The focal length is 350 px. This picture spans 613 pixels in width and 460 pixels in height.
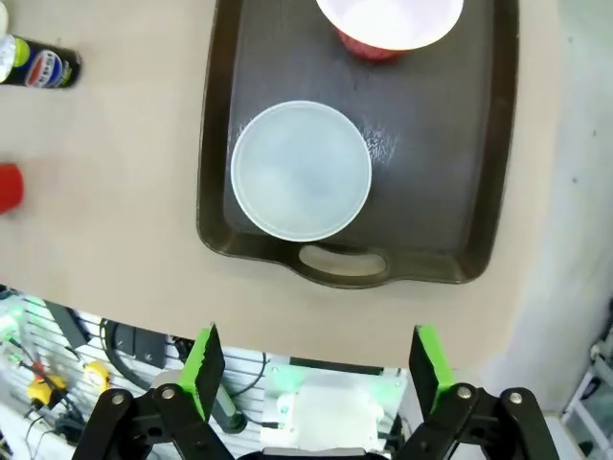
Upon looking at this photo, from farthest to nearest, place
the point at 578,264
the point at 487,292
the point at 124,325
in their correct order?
the point at 578,264 > the point at 124,325 > the point at 487,292

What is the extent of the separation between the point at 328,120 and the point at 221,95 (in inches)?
4.32

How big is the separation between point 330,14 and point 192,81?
18.3 cm

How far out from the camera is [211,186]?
323mm

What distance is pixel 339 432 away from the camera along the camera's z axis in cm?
45.0

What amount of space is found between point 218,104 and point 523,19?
1.077 ft

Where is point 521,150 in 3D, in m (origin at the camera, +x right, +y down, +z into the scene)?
(0.216, -0.089, 0.304)

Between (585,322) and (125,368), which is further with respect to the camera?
(585,322)

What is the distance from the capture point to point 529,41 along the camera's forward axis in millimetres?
271

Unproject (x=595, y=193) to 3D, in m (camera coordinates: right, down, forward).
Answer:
(1.182, -0.186, 1.097)

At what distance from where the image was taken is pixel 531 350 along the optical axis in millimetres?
1330

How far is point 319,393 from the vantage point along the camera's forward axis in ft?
1.71

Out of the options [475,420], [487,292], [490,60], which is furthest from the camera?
[487,292]

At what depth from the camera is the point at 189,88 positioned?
1.025 ft

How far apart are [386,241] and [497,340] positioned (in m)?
0.19

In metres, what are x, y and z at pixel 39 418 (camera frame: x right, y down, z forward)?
(-0.746, 0.496, 0.648)

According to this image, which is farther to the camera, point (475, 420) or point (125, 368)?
point (125, 368)

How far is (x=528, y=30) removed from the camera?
26.7 centimetres

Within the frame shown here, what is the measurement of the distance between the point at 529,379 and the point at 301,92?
1.73 meters

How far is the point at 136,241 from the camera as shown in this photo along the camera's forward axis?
36.2 centimetres

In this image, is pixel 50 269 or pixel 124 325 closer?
pixel 50 269

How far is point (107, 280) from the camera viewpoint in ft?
1.25

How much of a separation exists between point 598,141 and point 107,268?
5.311 feet
